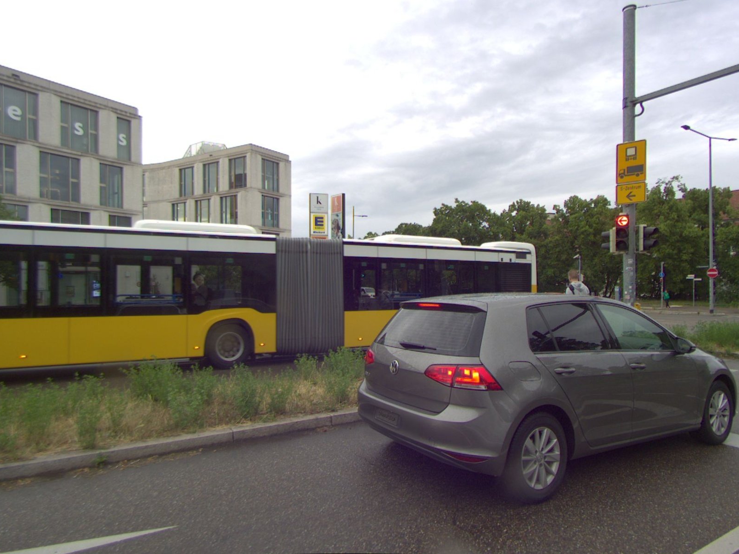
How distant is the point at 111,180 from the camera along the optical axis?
39.8 metres

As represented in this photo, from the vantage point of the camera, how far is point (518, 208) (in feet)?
237

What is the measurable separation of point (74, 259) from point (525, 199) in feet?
240

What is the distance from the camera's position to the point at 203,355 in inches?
441

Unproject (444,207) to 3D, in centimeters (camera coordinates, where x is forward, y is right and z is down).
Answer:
(6705, 1082, -975)

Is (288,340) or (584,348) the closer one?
(584,348)

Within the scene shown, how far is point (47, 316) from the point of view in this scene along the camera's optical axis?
8114mm

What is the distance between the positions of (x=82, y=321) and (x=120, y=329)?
0.64 metres

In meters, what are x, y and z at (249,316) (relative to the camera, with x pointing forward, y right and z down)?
(9.83, -2.63, 0.84)

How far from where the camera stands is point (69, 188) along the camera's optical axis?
3417cm

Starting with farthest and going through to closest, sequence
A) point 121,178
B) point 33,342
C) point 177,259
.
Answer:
point 121,178 > point 177,259 > point 33,342

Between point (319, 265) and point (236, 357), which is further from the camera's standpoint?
point (319, 265)

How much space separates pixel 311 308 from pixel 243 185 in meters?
41.7

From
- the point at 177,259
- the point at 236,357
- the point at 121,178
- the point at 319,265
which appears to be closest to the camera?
the point at 236,357

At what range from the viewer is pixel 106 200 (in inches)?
1560

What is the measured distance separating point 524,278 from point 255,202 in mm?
39957

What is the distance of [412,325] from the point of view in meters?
4.49

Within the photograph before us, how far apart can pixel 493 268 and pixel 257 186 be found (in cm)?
4024

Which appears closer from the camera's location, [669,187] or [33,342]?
[33,342]

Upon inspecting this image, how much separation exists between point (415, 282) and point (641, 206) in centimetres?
4858

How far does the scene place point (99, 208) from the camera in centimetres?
3567

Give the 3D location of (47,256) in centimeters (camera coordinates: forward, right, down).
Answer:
(990, -720, -44)

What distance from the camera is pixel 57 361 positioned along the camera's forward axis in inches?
321
